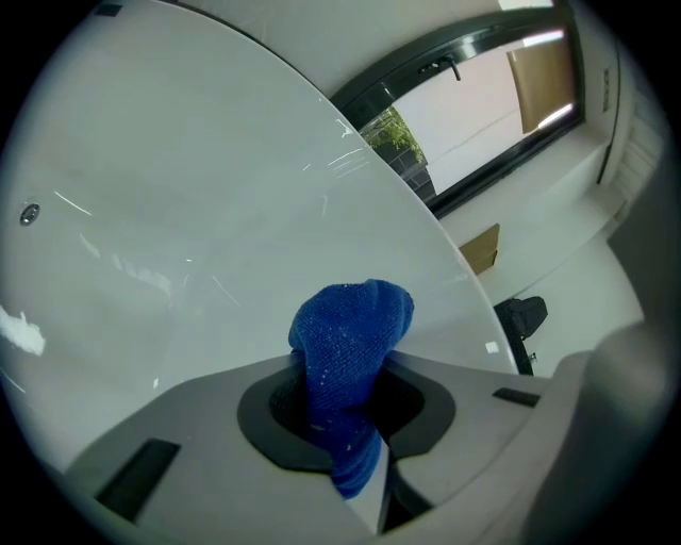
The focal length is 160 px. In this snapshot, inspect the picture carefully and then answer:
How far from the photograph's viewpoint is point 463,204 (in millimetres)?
865

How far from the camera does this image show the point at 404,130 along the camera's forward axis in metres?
0.575

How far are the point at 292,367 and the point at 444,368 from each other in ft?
0.253

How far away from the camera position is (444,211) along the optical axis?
917 millimetres

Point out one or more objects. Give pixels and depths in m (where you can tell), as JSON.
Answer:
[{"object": "tub wall", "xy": [192, 213]}, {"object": "blue cloth", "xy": [349, 352], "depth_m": 0.077}]

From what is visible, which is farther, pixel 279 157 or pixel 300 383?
pixel 279 157

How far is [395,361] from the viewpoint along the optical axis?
0.077 metres

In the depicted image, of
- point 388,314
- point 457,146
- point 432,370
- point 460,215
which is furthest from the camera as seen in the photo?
point 460,215

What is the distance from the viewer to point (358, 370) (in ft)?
0.245

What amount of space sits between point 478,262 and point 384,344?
1.244m

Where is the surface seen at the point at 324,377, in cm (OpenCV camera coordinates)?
(-0.9, 5.4, 7.2)

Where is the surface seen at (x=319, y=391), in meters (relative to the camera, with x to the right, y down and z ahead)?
(-0.011, 0.062, 0.071)

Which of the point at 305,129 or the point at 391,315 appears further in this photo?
the point at 305,129

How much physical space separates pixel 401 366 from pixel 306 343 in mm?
51

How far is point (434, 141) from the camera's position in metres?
0.598

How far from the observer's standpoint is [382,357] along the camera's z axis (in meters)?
0.080

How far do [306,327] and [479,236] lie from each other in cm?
105.8

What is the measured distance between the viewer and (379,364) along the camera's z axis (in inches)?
3.08
